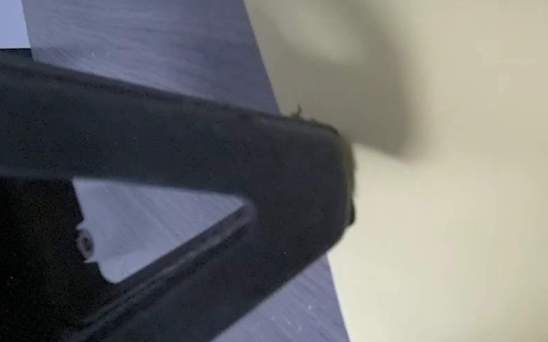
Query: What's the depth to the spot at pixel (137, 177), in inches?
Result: 2.7 in.
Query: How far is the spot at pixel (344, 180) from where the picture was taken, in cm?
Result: 7.6 cm.
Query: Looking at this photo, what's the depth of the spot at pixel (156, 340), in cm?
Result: 7.1 cm.
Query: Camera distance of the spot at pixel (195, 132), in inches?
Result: 2.7 in.
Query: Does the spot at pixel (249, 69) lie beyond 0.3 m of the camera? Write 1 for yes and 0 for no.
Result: 0
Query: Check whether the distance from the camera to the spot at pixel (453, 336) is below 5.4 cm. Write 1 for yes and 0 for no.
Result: 0
